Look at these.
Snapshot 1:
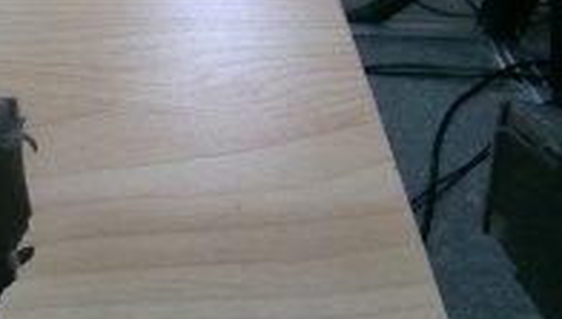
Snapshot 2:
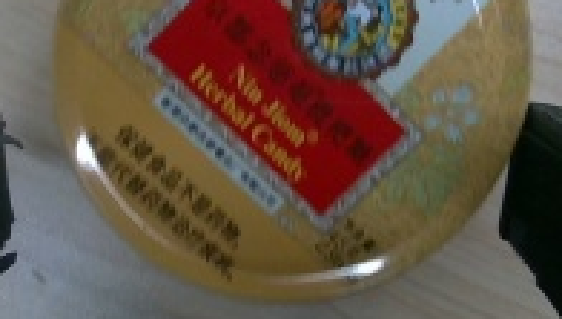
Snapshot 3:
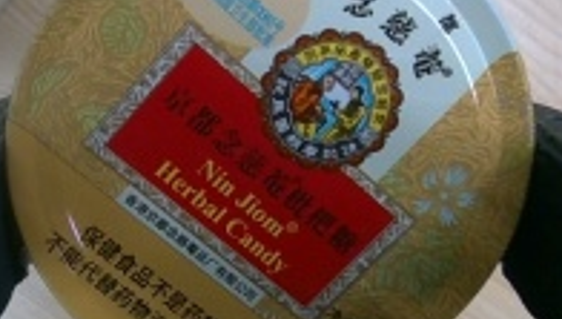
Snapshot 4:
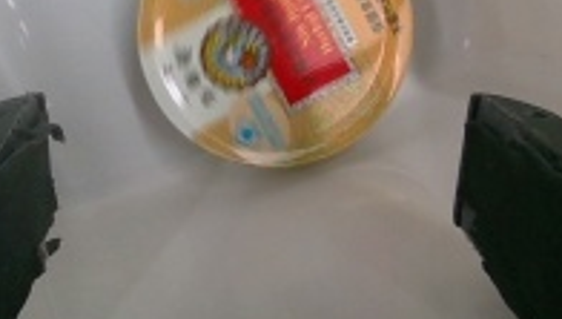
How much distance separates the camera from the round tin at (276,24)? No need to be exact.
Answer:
0.16 metres
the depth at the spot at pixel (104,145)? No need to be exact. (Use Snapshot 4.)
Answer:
0.18 metres
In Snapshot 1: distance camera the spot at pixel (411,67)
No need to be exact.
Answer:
1.15 metres
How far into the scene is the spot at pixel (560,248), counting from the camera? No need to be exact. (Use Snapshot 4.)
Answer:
0.08 metres
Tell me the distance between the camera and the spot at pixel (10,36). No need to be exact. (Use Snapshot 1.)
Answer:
0.19 metres
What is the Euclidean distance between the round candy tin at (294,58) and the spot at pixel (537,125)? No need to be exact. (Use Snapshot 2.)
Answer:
0.03 metres
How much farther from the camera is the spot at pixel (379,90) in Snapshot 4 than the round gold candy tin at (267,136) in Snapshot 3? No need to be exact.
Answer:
0.09 metres
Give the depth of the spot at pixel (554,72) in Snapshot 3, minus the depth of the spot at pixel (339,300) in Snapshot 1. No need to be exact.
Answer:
0.12 metres
